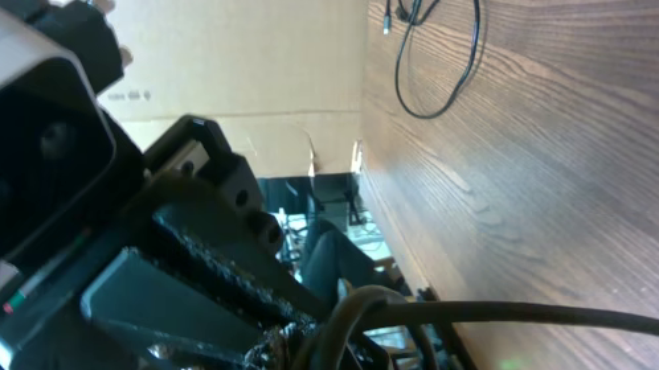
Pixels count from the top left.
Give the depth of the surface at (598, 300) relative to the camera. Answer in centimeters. Roughly 33.3 centimeters
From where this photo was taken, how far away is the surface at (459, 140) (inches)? Roughly 20.6 inches
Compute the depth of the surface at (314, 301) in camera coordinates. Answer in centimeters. Roughly 11.6 centimeters
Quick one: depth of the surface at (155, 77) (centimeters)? Roughly 80.5 centimeters
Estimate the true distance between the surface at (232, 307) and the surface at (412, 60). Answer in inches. Roughly 23.2 inches
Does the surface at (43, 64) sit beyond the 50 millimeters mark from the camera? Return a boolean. True
